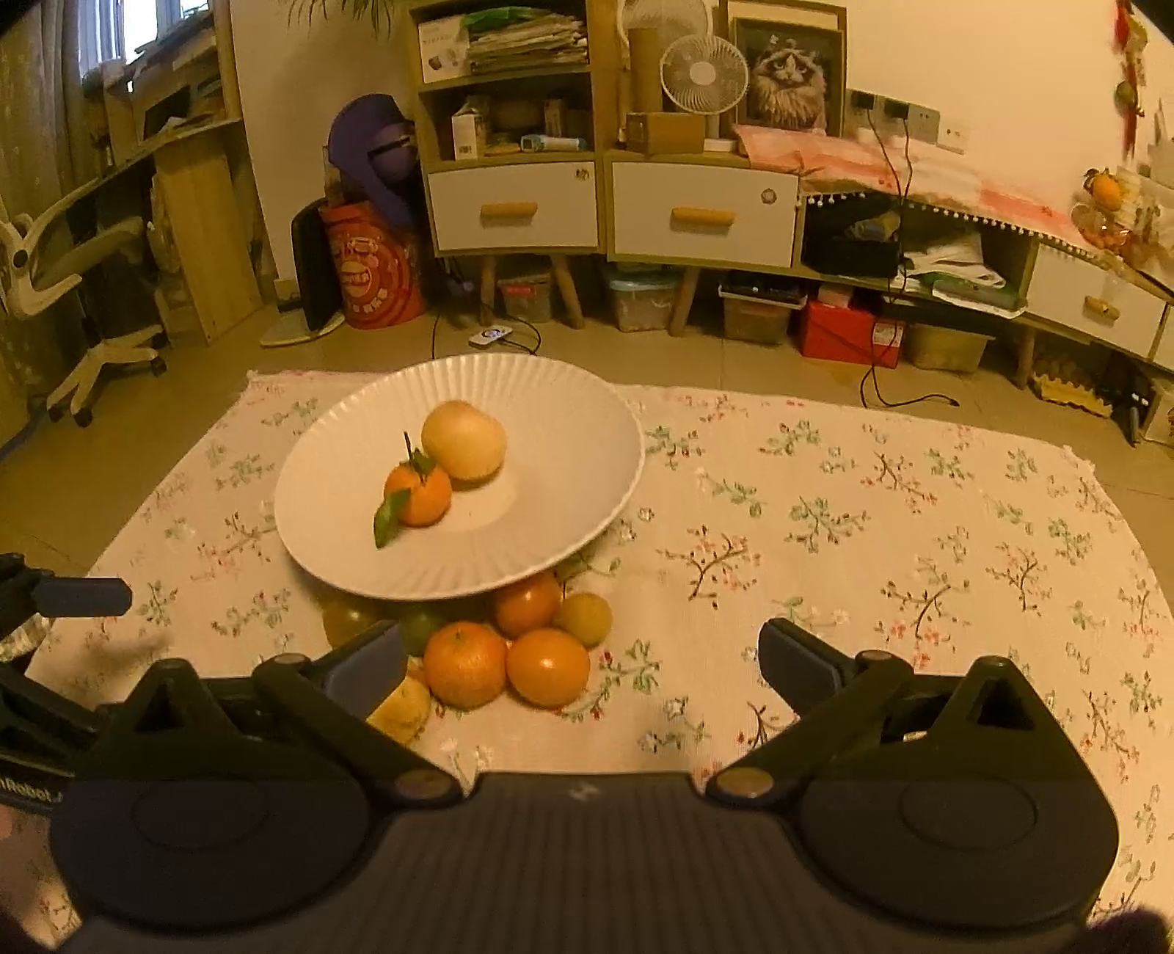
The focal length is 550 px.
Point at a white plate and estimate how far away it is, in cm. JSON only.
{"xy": [572, 465], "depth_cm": 31.7}
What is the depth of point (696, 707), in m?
0.22
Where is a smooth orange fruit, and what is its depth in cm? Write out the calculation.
Location: (548, 664)
Opposite edges: (519, 638), (577, 696)
Size in pixels = √((577 - 519)² + (696 - 638)²) = 82 px
Physical size ≈ 3.5 cm
Depth = focal length × physical size / size in pixels = 550 × 3.5 / 82 = 23.5 cm
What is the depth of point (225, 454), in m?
0.38
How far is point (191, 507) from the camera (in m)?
0.33
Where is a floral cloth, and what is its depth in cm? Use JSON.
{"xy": [943, 544], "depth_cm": 27.5}
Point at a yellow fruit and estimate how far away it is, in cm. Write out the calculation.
Location: (585, 614)
Opposite edges: (562, 601), (609, 632)
Size in pixels = √((609 - 562)² + (632 - 601)²) = 56 px
Physical size ≈ 2.5 cm
Depth = focal length × physical size / size in pixels = 550 × 2.5 / 56 = 24.6 cm
